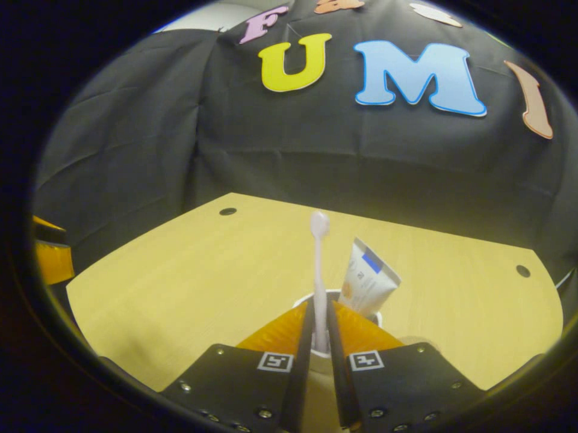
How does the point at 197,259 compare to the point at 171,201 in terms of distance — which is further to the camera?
the point at 171,201

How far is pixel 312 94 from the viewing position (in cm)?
52.7

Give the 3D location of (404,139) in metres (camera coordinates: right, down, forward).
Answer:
(0.301, -0.243, 0.413)

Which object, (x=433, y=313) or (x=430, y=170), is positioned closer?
(x=433, y=313)

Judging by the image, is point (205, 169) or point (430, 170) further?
point (205, 169)

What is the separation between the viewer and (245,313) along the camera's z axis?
0.794 feet

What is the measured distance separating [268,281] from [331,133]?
505mm

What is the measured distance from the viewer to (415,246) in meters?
0.374

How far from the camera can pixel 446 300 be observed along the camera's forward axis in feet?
0.715

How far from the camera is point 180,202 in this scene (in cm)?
89.3

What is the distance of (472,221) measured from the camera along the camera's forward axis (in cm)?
35.2

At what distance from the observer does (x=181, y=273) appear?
0.352 meters

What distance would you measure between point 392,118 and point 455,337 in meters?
0.587

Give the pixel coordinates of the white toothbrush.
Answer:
[318, 270]

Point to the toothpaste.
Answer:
[367, 277]

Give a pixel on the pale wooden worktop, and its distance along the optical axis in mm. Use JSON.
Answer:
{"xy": [188, 282], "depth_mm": 324}

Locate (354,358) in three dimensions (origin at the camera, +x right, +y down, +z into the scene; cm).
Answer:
(2.6, 7.4, 6.2)

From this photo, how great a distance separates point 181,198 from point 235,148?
0.407 m

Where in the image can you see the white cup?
(335, 296)

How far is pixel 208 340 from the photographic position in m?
0.193

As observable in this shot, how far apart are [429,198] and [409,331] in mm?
400
